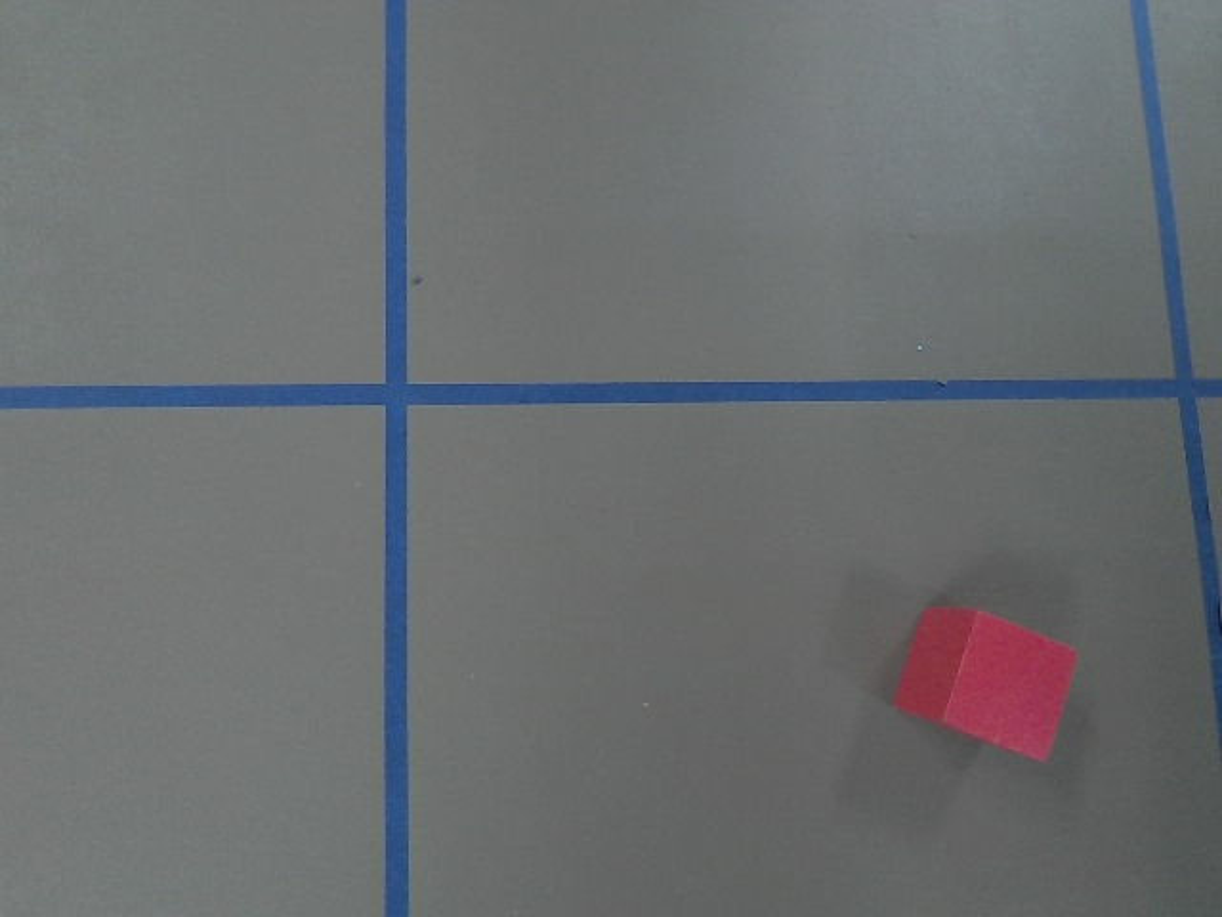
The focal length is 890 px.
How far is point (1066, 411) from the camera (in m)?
0.454
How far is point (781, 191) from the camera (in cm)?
45.2
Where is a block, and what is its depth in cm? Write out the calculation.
Pixel: (986, 677)
Edge pixels: (968, 733), (1009, 621)
Size in pixels = √((1009 − 968)² + (733 − 621)²) = 119 px
Actual size ≈ 5.1 cm
Distance = focal length × actual size / size in pixels = 890 × 5.1 / 119 = 38.1 cm
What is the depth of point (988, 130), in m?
0.469
